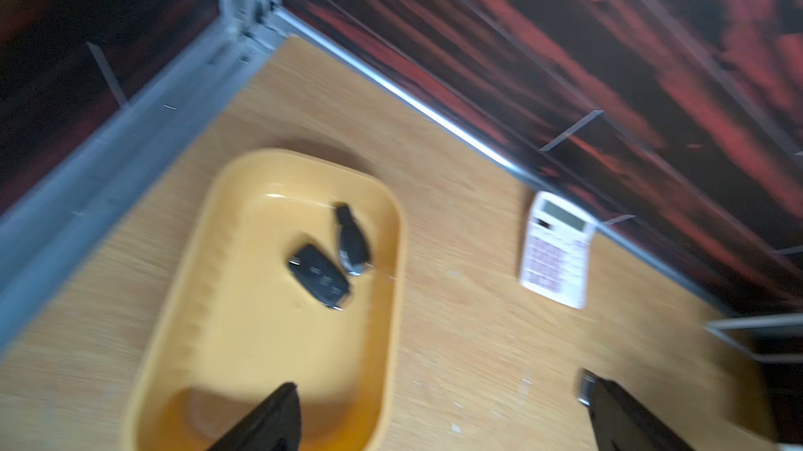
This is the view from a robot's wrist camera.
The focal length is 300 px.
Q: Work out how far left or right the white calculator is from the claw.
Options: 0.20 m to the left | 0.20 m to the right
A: 0.20 m to the right
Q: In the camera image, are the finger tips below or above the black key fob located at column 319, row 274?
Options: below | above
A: below
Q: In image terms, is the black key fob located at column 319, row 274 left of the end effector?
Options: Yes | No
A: Yes
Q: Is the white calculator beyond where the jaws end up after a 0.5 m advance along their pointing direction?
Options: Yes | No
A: No
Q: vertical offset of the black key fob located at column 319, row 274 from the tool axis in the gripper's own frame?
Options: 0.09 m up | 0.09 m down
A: 0.09 m down
